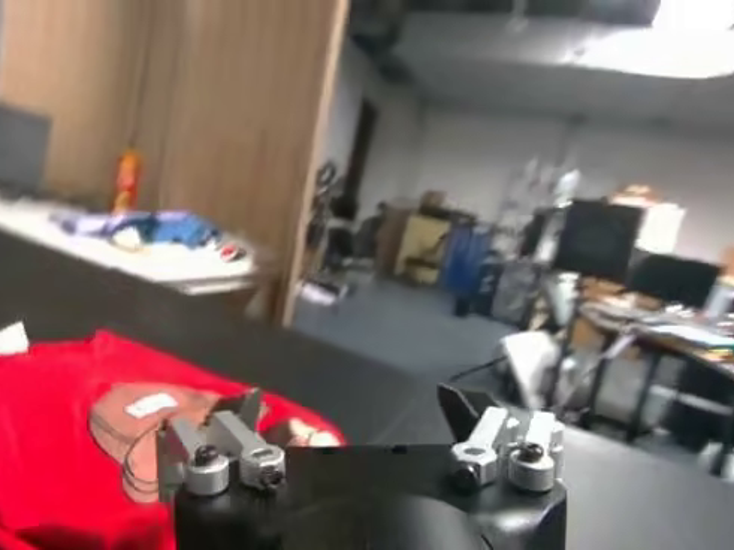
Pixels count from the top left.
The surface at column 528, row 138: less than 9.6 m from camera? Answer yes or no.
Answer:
yes
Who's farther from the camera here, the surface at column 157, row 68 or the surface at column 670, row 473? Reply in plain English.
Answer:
Of the surface at column 157, row 68 and the surface at column 670, row 473, the one sitting further away is the surface at column 157, row 68.
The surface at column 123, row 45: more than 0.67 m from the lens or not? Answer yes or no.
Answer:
yes
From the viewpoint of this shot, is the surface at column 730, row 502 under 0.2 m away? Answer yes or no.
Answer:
no
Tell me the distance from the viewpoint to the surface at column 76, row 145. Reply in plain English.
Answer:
From where the picture was taken, the surface at column 76, row 145 is about 1.64 m away.
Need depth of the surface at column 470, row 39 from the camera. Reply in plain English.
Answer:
The z-distance from the camera to the surface at column 470, row 39 is 4.27 m.
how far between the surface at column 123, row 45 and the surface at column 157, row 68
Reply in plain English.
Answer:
Between the surface at column 123, row 45 and the surface at column 157, row 68, the distance is 0.15 m.
